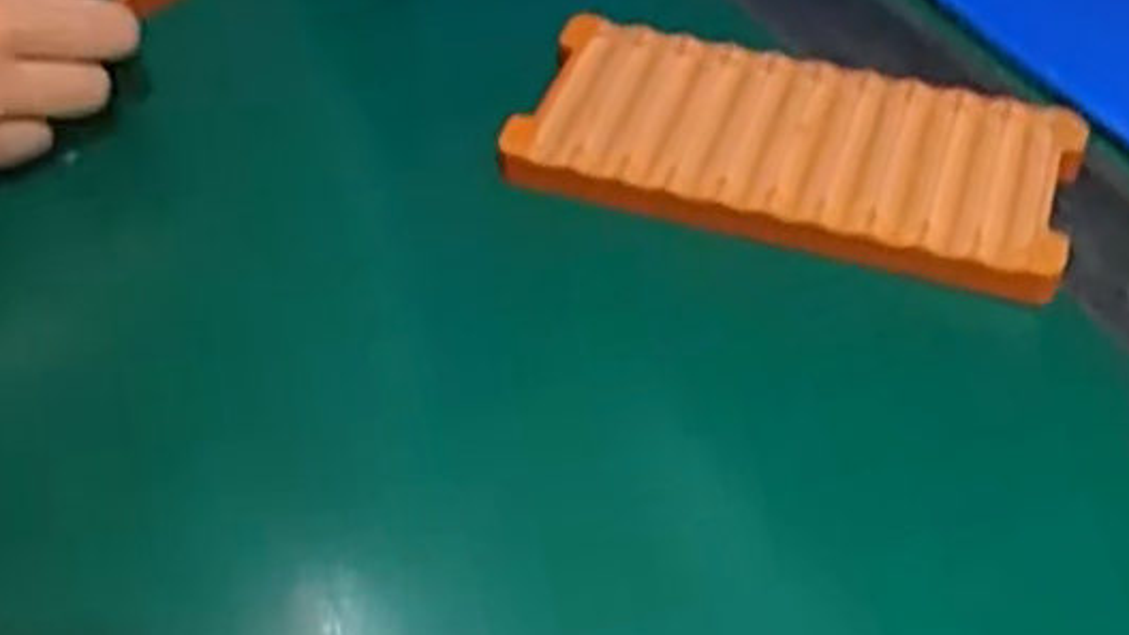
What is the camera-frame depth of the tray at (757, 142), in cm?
47.4
